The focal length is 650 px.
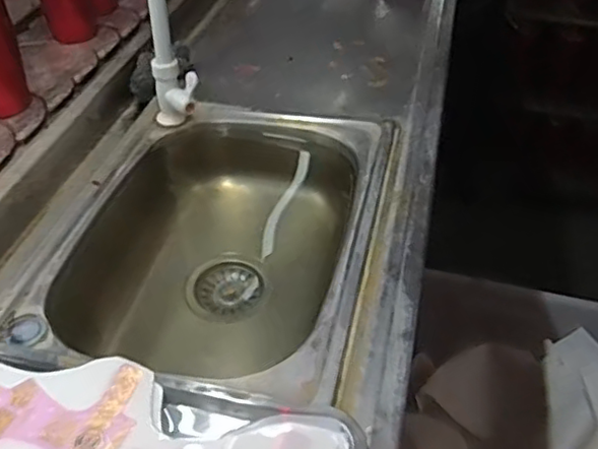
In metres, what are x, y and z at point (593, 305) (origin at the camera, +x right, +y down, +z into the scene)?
(0.531, 0.145, 1.173)

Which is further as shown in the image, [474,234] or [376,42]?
[474,234]

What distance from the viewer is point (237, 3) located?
126.0 cm

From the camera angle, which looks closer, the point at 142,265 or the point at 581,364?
the point at 142,265

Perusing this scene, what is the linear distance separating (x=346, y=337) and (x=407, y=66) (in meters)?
0.56

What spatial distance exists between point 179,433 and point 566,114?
4.634ft

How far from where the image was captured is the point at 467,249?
1.87 m

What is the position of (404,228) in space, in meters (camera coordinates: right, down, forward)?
(0.114, 0.004, 0.702)

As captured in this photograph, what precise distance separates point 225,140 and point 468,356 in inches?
23.51

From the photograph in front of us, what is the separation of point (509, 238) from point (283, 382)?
1.40 meters

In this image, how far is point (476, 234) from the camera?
72.85 inches

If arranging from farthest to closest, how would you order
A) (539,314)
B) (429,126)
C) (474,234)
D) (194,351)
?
(474,234), (539,314), (429,126), (194,351)

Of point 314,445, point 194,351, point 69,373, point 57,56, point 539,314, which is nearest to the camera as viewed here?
point 314,445

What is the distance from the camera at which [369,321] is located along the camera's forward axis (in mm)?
610

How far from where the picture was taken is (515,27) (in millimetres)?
1545

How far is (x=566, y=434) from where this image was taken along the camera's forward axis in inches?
38.18

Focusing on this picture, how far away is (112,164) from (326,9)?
634 millimetres

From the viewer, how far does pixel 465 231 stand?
1856mm

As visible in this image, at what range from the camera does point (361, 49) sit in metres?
1.04

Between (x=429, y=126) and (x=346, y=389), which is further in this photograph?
(x=429, y=126)

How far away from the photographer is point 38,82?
3.018 ft

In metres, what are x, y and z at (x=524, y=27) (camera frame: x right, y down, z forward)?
(0.535, -0.467, 1.543)

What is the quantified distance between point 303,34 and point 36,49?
0.45 meters
